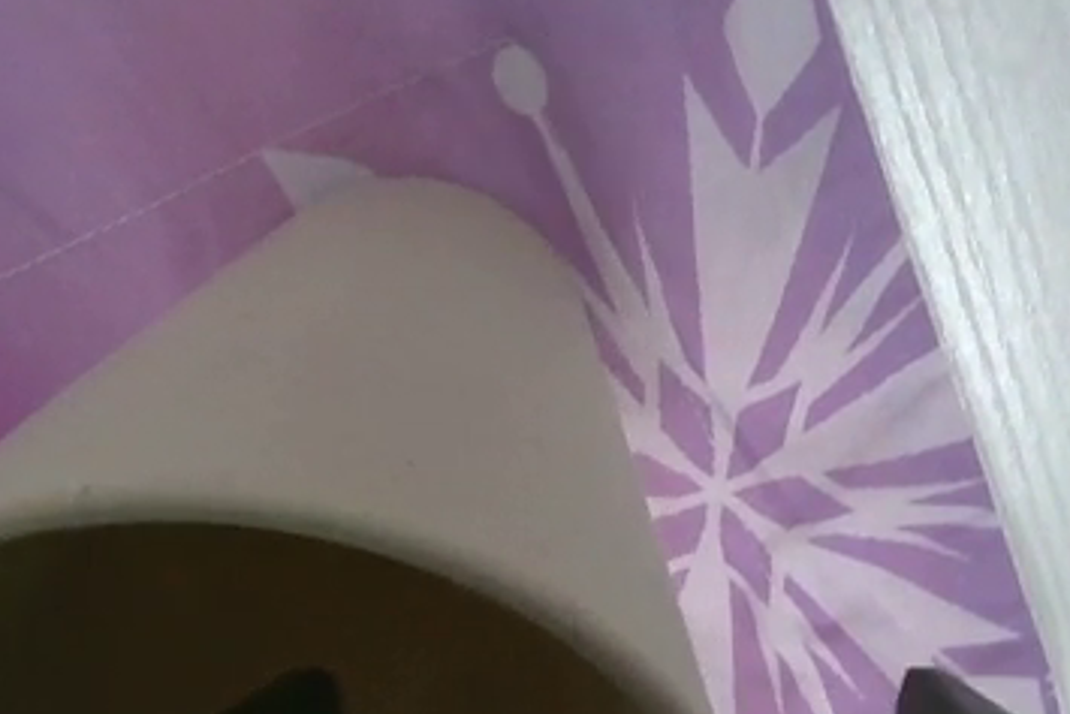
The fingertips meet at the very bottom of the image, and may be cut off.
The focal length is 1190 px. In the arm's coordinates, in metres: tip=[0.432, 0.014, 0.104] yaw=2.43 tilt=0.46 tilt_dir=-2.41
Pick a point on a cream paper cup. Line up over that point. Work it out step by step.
Cream paper cup: at (345, 429)
Spot straight below the gripper: (615, 688)
Offset right in the image ≈ -0.024 m
Offset up in the image ≈ 0.046 m
Image right, in the arm's axes = (cos(yaw), sin(yaw)) = (cos(2.43), sin(2.43)) = (-0.757, 0.653)
Image up, in the arm's axes = (-sin(yaw), cos(yaw)) = (-0.653, -0.757)
Move = offset right * image right + offset up * image up = -0.024 * (-0.757, 0.653) + 0.046 * (-0.653, -0.757) = (-0.012, -0.050) m
Target = tip + move = (0.432, 0.014) + (-0.012, -0.050) = (0.420, -0.036) m
Length of the move = sqrt((-0.012)^2 + (-0.050)^2) = 0.051 m
Lined up before moving (within 0.02 m)? 0.051 >= 0.02, so no
